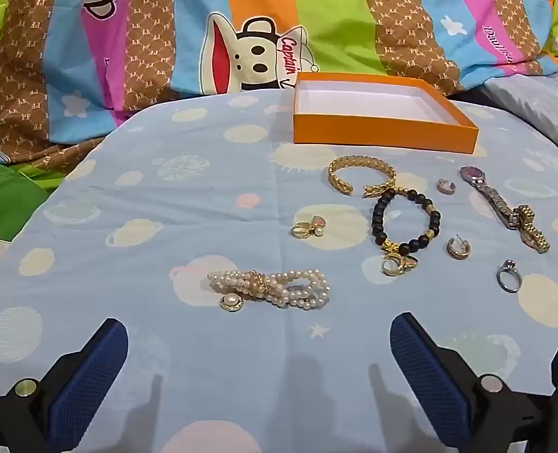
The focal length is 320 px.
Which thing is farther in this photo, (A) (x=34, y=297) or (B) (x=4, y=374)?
(A) (x=34, y=297)

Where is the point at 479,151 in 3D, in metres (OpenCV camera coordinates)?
(0.232, -0.084, 0.314)

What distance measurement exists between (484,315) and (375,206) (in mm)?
113

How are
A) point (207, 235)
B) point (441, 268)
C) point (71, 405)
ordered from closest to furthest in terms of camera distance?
point (71, 405), point (441, 268), point (207, 235)

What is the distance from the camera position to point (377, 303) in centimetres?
17.3

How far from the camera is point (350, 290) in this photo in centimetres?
18.2

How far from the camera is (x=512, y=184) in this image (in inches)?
10.24

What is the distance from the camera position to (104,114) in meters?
0.554

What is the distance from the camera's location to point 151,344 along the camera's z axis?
0.511ft

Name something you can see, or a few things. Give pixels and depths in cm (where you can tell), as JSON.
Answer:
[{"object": "gold bangle", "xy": [362, 177]}, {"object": "black bead bracelet", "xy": [405, 219]}, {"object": "pearl bracelet", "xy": [269, 288]}, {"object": "charm", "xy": [398, 263], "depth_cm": 19.3}]

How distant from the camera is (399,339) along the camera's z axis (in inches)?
4.23

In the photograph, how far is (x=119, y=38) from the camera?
52.8cm

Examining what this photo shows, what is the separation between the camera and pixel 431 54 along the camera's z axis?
509 millimetres

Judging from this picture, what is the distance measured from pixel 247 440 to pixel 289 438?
0.060 ft

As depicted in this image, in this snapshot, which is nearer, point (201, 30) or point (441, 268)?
point (441, 268)

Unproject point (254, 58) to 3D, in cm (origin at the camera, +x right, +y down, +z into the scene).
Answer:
(-3.9, -29.4, 50.9)

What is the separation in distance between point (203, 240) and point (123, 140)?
0.800 feet

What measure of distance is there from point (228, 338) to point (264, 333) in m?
0.019
